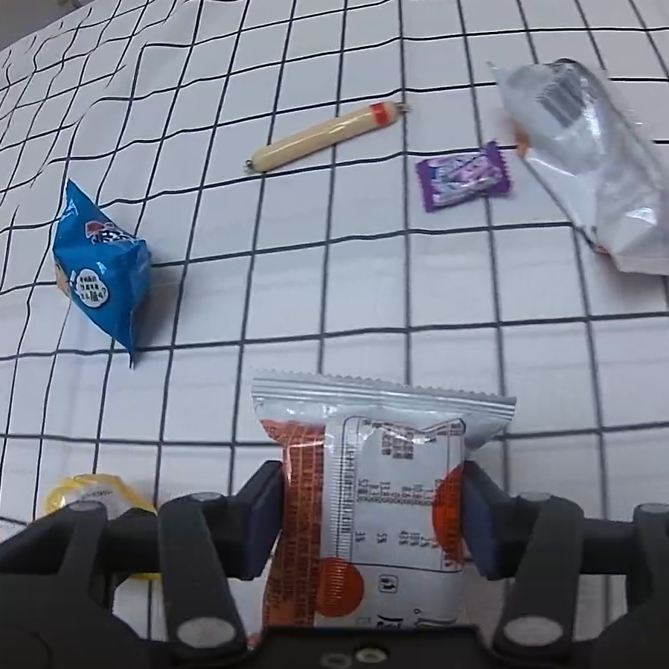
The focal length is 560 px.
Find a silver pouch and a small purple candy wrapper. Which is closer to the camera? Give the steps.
Silver pouch: pixel (609, 172), depth ≈ 22.5 cm
Small purple candy wrapper: pixel (466, 175), depth ≈ 25.1 cm
Comparison: 22.5 < 25.1
Answer: silver pouch
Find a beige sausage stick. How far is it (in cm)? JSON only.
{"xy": [329, 135], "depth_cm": 28.0}
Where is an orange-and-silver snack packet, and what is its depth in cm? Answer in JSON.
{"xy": [376, 492], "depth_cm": 13.1}
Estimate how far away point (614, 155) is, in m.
0.220
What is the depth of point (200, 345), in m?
0.259
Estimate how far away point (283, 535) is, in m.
0.131
